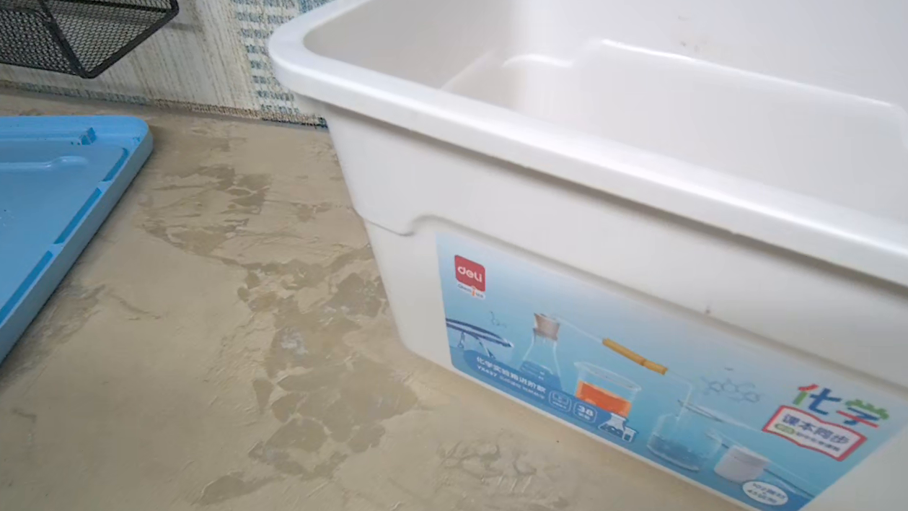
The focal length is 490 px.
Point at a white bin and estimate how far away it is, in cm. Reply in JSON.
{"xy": [829, 204], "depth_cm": 12.4}
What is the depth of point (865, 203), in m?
0.304
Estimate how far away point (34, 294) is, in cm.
31.3
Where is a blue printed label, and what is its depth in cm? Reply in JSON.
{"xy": [756, 424], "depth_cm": 19.3}
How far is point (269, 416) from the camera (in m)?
0.276
